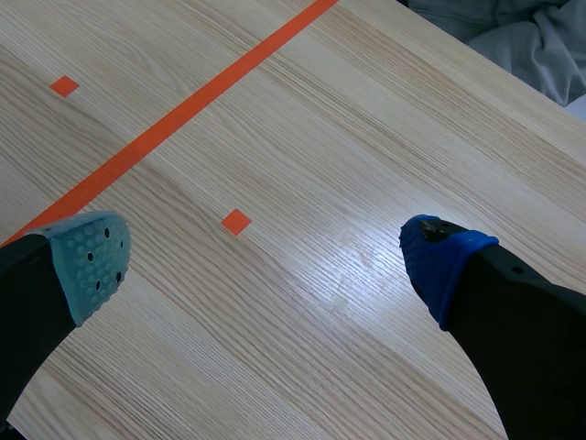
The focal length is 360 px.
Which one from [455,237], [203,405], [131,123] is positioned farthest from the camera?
[131,123]

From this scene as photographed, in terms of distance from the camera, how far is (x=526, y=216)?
1.248 feet

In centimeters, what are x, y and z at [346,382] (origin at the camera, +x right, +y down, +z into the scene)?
(3.8, 13.1, 28.4)

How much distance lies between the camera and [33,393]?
24.4 centimetres

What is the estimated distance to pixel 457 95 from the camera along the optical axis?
435 millimetres

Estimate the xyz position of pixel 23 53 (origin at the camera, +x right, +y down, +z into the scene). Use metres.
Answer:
(-0.272, -0.163, 0.349)

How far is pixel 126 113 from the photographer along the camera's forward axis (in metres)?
0.343

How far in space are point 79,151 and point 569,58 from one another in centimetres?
73.3

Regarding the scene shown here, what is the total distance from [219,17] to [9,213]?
0.983ft

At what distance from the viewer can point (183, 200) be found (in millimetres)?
319

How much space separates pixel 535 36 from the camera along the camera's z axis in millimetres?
602

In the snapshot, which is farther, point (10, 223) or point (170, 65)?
point (170, 65)

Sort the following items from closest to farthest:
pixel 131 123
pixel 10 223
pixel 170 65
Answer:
pixel 10 223, pixel 131 123, pixel 170 65

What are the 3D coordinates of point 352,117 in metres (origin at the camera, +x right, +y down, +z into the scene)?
(0.058, -0.110, 0.391)

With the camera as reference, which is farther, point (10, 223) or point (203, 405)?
point (10, 223)

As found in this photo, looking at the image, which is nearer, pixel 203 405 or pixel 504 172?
pixel 203 405

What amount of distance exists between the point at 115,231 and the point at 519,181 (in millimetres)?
422

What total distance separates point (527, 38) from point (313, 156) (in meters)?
0.513

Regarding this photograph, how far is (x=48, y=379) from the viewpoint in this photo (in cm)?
24.8

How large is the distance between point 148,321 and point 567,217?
435 mm

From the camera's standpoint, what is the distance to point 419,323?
0.314m

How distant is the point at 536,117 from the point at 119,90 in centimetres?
48.5

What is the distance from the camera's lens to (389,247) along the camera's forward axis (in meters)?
0.337
